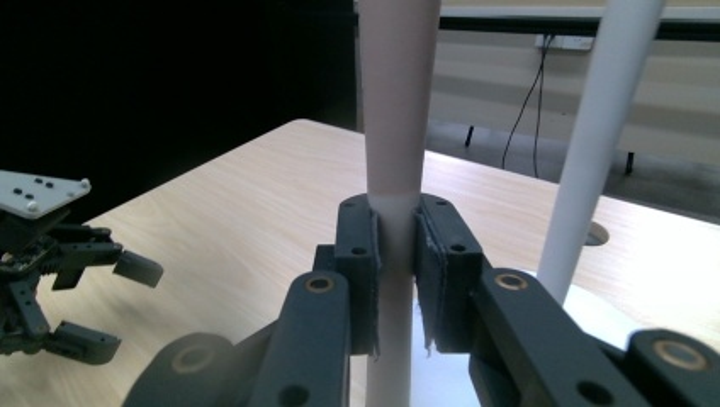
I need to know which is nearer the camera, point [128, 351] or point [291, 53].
Point [128, 351]

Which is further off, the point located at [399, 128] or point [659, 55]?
Point [659, 55]

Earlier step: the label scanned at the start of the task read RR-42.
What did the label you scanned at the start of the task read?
RR-42

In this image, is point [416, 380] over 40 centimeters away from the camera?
No

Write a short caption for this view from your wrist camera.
Gripper holding a pale pole above a wooden table

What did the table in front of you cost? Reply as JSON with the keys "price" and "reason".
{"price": null, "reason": "A photo can't show what the table cost."}

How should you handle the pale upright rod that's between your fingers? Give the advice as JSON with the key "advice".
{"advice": "Keep a steady, moderate grip and move slowly so the rod doesn't slip, tilt or knock into anything nearby."}

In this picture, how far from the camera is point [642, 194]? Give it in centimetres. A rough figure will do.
156 centimeters

